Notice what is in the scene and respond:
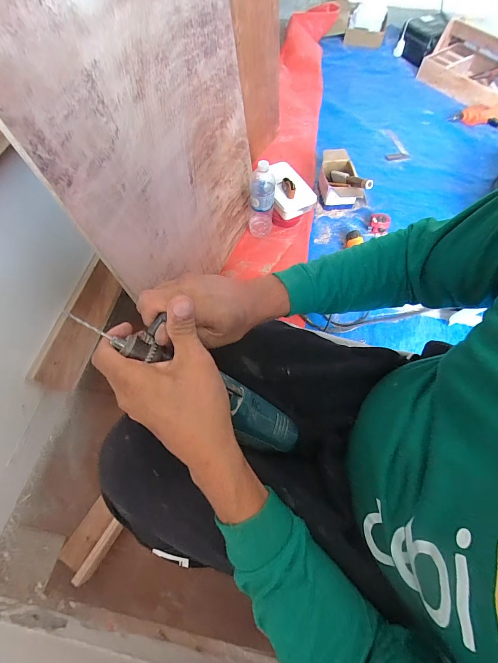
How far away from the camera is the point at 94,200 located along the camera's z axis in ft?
1.616

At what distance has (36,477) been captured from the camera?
2.309ft

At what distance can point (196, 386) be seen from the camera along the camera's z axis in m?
0.258

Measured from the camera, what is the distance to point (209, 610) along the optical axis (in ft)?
2.051

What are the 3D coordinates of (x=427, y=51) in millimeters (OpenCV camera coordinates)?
(847, -1329, 1458)

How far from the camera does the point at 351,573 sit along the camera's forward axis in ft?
0.966

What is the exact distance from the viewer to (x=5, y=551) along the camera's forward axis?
25.24 inches

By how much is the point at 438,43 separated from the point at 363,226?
107.4 cm

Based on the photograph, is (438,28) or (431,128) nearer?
(431,128)

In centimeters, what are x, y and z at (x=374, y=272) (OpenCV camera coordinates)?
(15.5, -7.3, 37.8)

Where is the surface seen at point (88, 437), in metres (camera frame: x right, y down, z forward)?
(-0.391, 0.259, 0.751)

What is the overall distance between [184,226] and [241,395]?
0.545m

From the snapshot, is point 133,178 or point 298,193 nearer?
point 133,178

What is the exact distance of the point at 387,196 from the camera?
1.130m

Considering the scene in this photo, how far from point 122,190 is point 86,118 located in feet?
0.381

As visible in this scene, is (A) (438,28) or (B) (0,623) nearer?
(B) (0,623)

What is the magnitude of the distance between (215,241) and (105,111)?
0.441 m

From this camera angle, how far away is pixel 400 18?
1424 millimetres

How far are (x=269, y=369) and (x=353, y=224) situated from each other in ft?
2.836

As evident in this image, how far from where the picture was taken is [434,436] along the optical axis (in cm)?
27.8

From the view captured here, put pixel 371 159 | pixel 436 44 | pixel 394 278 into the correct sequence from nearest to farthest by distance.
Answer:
1. pixel 394 278
2. pixel 371 159
3. pixel 436 44

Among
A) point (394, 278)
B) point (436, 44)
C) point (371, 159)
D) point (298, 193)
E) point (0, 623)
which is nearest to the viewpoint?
point (394, 278)

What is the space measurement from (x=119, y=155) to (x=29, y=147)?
15.3 centimetres
